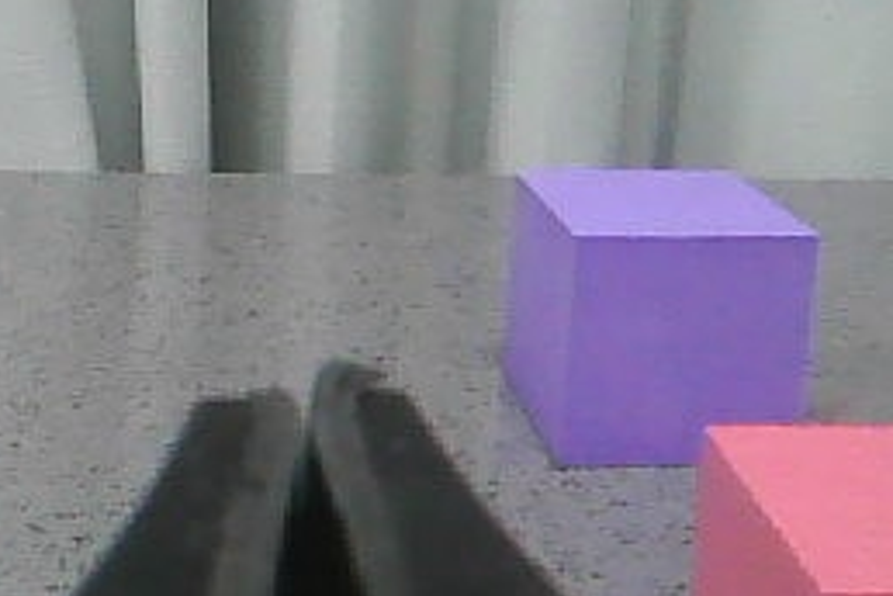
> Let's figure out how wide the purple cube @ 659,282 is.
I'd put it at 80 millimeters.
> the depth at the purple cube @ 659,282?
Roughly 408 millimeters from the viewpoint.
